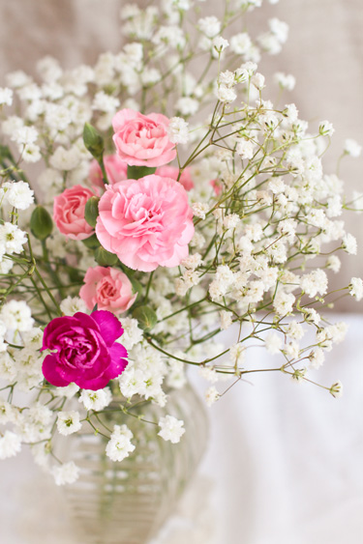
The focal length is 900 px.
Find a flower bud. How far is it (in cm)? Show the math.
Pixel: (93, 141)
Edge pixels: (85, 123), (101, 159)
Apparent span = √((101 − 85)² + (159 − 123)²) = 39 px
Real span ≈ 2.0 cm
Distance = focal length × real span ÷ apparent span = 900 × 2.0 ÷ 39 = 46.2 cm
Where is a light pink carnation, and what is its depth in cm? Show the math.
Pixel: (145, 222)
Edge pixels: (100, 200), (188, 243)
Apparent span = √((188 − 100)² + (243 − 200)²) = 98 px
Real span ≈ 4.4 cm
Distance = focal length × real span ÷ apparent span = 900 × 4.4 ÷ 98 = 40.4 cm
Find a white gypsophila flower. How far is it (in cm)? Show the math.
Pixel: (120, 443)
Edge pixels: (114, 460), (125, 425)
Apparent span = √((125 − 114)² + (460 − 425)²) = 37 px
Real span ≈ 1.8 cm
Distance = focal length × real span ÷ apparent span = 900 × 1.8 ÷ 37 = 43.8 cm
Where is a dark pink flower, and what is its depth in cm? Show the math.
Pixel: (83, 350)
Edge pixels: (43, 363), (122, 333)
Apparent span = √((122 − 43)² + (363 − 333)²) = 85 px
Real span ≈ 3.8 cm
Distance = focal length × real span ÷ apparent span = 900 × 3.8 ÷ 85 = 40.2 cm
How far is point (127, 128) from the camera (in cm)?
42.4
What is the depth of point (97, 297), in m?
0.432
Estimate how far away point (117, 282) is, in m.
0.431
